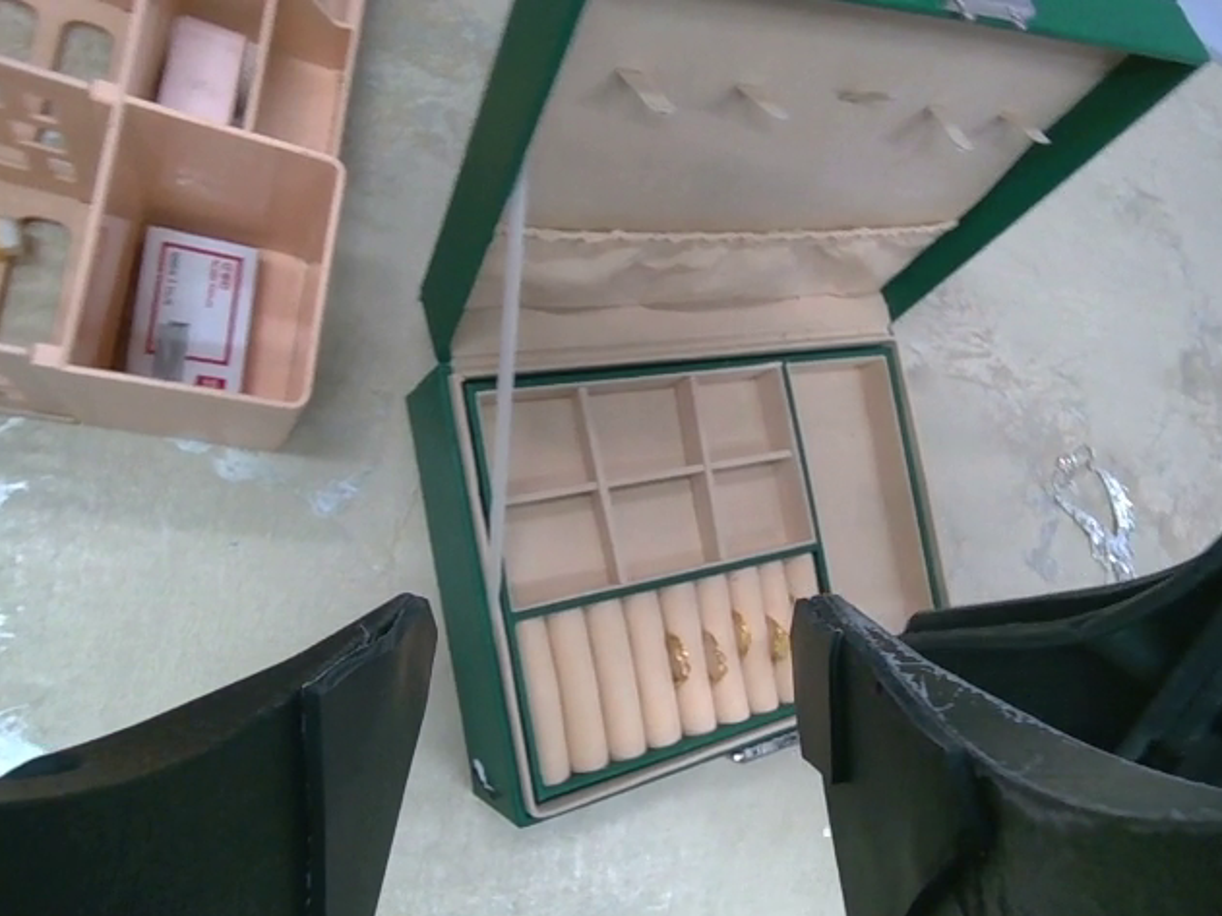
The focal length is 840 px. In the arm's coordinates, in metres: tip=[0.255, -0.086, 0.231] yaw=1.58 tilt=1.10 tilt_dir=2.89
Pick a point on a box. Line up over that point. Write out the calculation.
Box: at (777, 153)
Where the gripper would land: (394, 629)
Gap right in the image ~ 0.085 m
Gap up in the image ~ 0.155 m
Image right, in the arm's axes = (cos(yaw), sin(yaw)) = (cos(1.58), sin(1.58)) = (-0.009, 1.000)
Image up, in the arm's axes = (-sin(yaw), cos(yaw)) = (-1.000, -0.009)
Move = gap right * image right + gap up * image up = 0.085 * (-0.009, 1.000) + 0.155 * (-1.000, -0.009) = (-0.156, 0.084) m
Goal = tip + move = (0.255, -0.086) + (-0.156, 0.084) = (0.099, -0.002) m
Length of the move = sqrt((-0.156)**2 + 0.084**2) = 0.177 m
Lined up already (within 0.02 m)? 0.177 >= 0.02, so no
